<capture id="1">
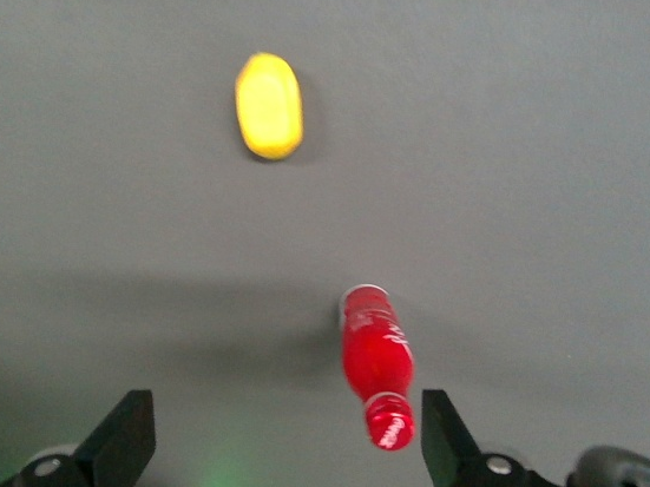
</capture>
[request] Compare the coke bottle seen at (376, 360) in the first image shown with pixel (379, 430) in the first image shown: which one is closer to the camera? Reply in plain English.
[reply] Comparing the coke bottle seen at (376, 360) in the first image shown and pixel (379, 430) in the first image shown, the smaller distance from the camera belongs to pixel (379, 430) in the first image shown.
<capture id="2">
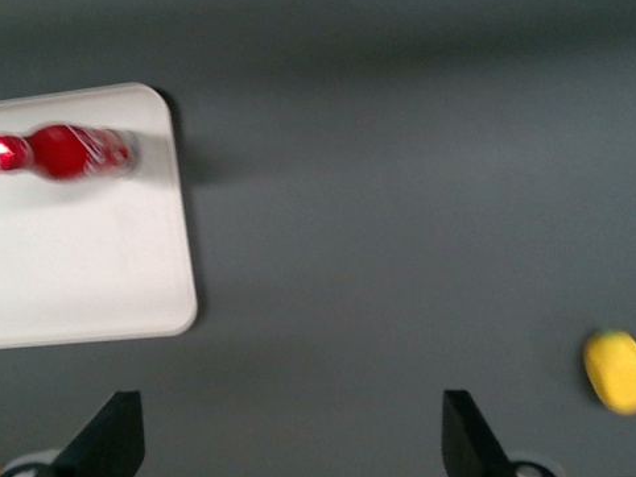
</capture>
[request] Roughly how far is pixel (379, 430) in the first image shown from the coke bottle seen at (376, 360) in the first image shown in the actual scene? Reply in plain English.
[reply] The distance of pixel (379, 430) in the first image shown from the coke bottle seen at (376, 360) in the first image shown is about 5.7 centimetres.
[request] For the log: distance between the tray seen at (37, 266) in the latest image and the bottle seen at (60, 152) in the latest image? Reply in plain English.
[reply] distance from the tray seen at (37, 266) in the latest image to the bottle seen at (60, 152) in the latest image is roughly 20.7 centimetres
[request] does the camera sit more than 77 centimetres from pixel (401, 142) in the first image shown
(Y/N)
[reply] N
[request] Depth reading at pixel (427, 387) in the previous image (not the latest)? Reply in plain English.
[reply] The range from the camera to pixel (427, 387) in the previous image (not the latest) is 45.8 centimetres.
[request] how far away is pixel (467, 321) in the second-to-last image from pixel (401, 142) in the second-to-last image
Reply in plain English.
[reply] As the crow flies, pixel (401, 142) in the second-to-last image to pixel (467, 321) in the second-to-last image is 18.3 centimetres.
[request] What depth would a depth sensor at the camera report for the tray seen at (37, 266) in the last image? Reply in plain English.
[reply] The estimated depth of the tray seen at (37, 266) in the last image from the camera is 55.5 centimetres.
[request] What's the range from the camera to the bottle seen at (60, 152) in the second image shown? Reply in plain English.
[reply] The camera is separated from the bottle seen at (60, 152) in the second image shown by 40.4 centimetres.
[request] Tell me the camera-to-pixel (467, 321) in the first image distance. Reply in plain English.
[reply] Pixel (467, 321) in the first image has a depth from the camera of 44.2 centimetres.
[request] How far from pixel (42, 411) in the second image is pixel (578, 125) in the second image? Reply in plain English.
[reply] The actual distance between pixel (578, 125) in the second image and pixel (42, 411) in the second image is close to 65.8 centimetres.
